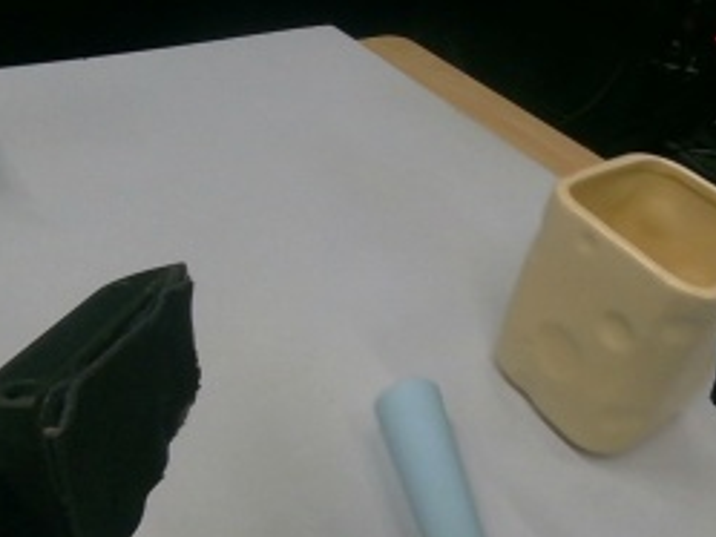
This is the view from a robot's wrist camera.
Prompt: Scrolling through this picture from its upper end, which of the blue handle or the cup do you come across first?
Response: The cup.

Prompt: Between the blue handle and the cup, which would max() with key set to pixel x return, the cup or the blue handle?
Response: The cup.

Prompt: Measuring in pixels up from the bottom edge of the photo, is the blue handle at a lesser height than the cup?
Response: Yes.

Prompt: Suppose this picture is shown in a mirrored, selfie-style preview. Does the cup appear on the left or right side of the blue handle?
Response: Left.

